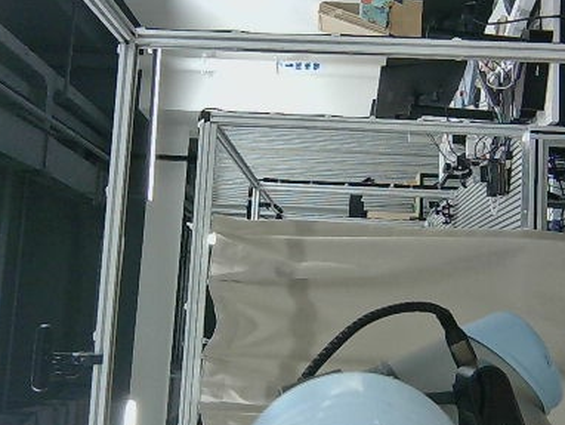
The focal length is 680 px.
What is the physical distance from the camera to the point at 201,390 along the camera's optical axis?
6.222 ft

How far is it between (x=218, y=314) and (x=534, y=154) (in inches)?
39.45

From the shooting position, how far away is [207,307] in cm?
201.4

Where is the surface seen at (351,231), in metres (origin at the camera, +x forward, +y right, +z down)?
(1.914, 0.193, 0.054)

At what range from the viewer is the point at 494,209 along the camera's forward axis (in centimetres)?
223.8

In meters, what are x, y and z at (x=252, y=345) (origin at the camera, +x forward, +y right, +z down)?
(1.909, -0.085, 0.373)

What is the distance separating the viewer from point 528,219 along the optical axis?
1904mm

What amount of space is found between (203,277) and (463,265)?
728 millimetres

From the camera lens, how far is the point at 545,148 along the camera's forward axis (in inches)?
75.67

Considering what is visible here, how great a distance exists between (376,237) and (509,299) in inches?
15.64

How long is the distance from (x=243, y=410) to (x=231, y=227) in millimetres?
514

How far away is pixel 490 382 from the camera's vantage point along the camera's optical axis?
34.9 cm

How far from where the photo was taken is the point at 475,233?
186.2 centimetres

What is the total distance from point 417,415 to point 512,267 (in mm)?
1718

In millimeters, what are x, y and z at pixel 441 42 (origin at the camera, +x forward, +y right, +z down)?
(1341, 312, -334)

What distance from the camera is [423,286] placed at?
186.1cm

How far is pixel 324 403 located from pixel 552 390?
253mm

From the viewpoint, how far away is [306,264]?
75.15 inches
